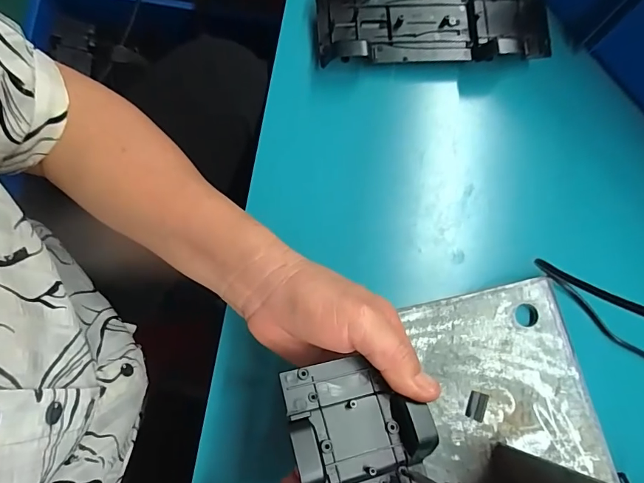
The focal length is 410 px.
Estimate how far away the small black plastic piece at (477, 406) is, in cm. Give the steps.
Edge pixels: (480, 392), (473, 420)
Physical size ~ 2.2 cm
Apparent size = sqrt((480 - 473)**2 + (420 - 392)**2) = 29 px
Depth = focal length * physical size / apparent size = 410 * 2.2 / 29 = 31.1 cm
